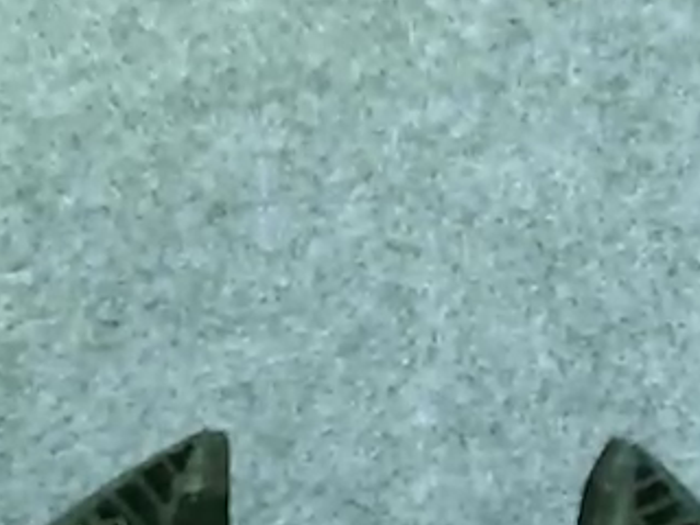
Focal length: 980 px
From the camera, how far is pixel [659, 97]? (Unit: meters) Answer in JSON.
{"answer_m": 0.186}

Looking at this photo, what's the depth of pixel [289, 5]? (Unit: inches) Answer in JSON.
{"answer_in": 6.9}

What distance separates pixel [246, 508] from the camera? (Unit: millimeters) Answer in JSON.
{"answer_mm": 149}

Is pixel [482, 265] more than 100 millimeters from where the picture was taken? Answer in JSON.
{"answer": true}

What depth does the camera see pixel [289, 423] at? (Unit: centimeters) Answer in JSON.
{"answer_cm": 15.4}

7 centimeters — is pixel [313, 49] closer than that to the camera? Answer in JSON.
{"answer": false}

